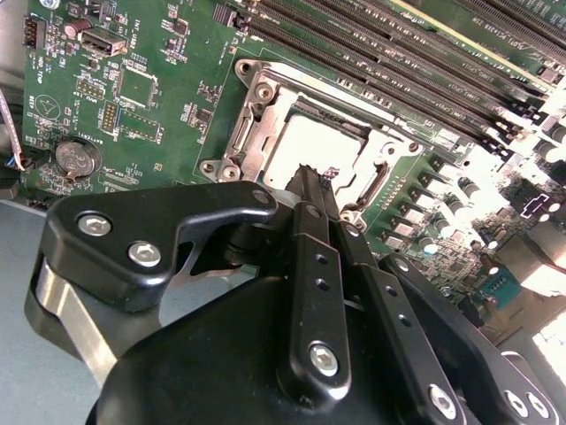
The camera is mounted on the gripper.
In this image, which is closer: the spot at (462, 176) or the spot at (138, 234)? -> The spot at (138, 234)
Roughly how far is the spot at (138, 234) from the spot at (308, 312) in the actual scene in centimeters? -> About 4.0 centimeters
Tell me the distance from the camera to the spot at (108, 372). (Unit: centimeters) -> About 6.1 centimeters
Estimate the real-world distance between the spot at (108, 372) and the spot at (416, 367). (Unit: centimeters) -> About 5.8 centimeters
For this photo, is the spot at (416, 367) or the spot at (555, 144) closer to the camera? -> The spot at (416, 367)
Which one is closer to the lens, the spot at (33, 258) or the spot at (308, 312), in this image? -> The spot at (308, 312)
